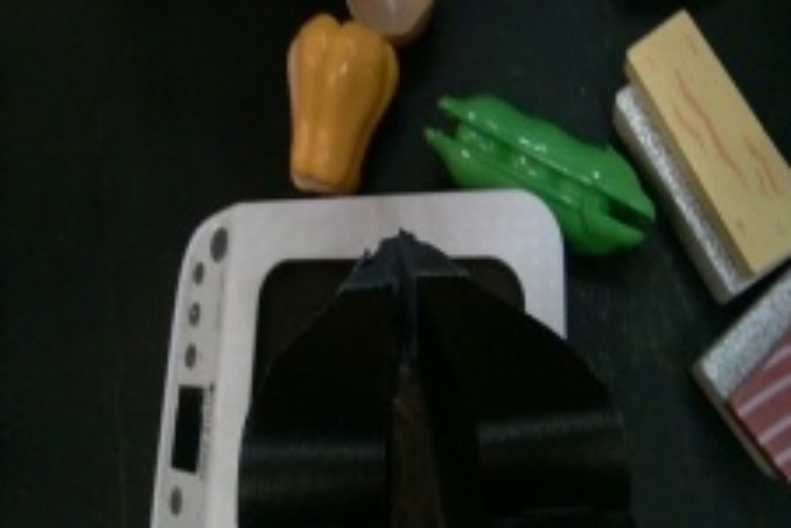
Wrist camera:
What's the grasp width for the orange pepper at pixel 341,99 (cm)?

approximately 4.5 centimetres

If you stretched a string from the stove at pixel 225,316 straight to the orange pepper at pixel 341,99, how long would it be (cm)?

approximately 9.5 centimetres

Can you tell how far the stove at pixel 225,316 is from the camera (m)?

approximately 0.262 metres

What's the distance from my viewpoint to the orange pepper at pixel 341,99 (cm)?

approximately 24.9 centimetres

